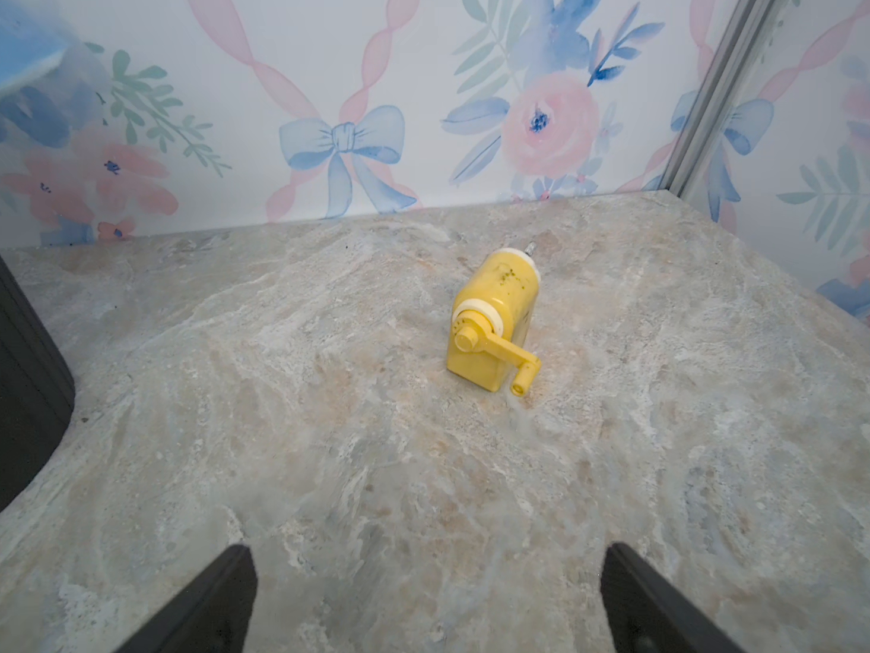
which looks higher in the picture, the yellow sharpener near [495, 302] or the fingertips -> the yellow sharpener near [495, 302]
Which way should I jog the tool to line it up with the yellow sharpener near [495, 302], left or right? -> right
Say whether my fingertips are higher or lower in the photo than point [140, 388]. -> lower
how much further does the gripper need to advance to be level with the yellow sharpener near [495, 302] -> approximately 17.9 cm
